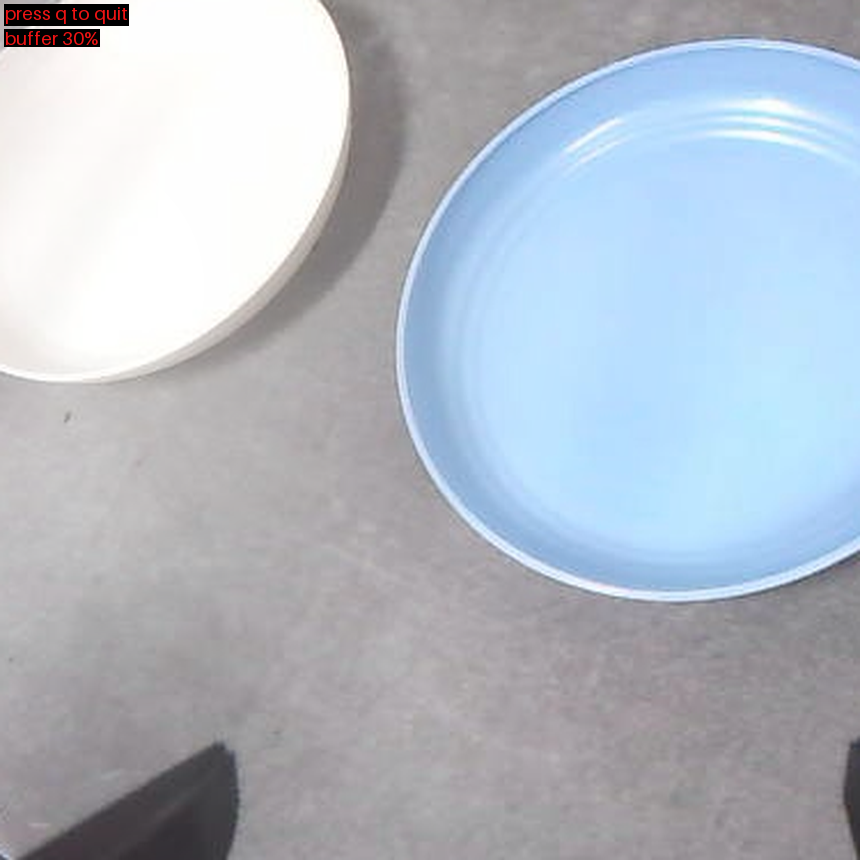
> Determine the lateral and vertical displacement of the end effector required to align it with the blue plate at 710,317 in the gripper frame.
Right 5.8 cm; up 1.0 cm.
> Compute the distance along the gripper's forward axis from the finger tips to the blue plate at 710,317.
Roughly 25.5 cm.
